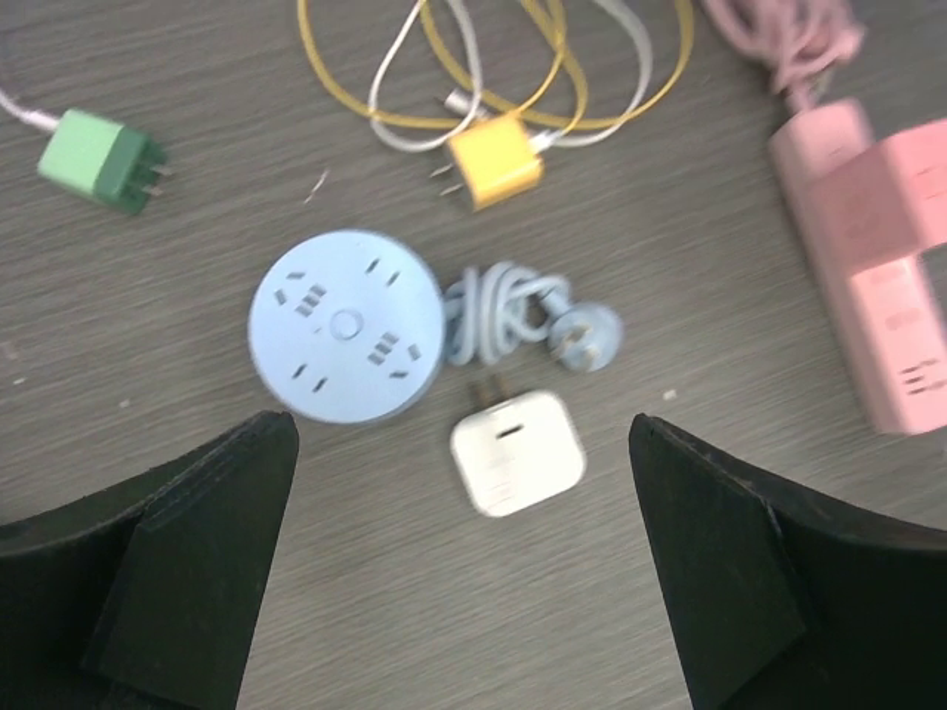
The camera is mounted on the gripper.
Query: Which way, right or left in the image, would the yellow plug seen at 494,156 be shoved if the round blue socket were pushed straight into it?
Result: right
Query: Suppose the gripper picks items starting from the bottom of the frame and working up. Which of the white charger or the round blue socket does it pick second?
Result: the round blue socket
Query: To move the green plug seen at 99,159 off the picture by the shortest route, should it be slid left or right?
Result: left
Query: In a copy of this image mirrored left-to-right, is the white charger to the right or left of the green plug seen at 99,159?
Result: left
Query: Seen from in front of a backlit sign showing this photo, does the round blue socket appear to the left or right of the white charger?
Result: left
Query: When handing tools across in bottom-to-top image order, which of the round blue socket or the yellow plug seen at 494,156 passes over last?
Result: the yellow plug
